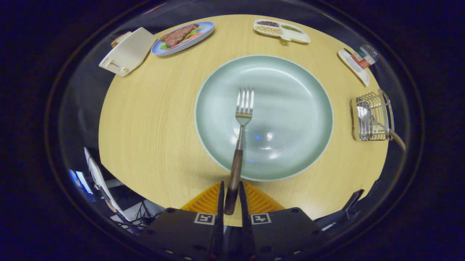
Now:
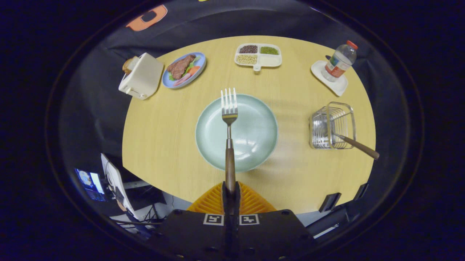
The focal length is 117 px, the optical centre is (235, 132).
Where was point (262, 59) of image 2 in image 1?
[288, 34]
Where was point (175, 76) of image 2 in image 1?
[169, 43]
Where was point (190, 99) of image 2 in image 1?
[187, 65]
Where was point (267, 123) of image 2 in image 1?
[312, 102]
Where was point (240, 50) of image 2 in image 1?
[258, 23]
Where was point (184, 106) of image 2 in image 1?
[177, 75]
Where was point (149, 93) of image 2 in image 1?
[133, 66]
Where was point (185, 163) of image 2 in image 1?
[175, 166]
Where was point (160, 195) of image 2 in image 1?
hidden
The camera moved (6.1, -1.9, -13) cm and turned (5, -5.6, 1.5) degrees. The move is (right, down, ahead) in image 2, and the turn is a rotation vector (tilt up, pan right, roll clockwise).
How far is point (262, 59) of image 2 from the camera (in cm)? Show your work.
Same point in image 1: (288, 34)
Lens distortion: too large to triangulate
Estimated depth ≈ 30.7 cm
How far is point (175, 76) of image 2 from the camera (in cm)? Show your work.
Same point in image 1: (169, 43)
Lens distortion: too large to triangulate
Estimated depth ≈ 35.6 cm
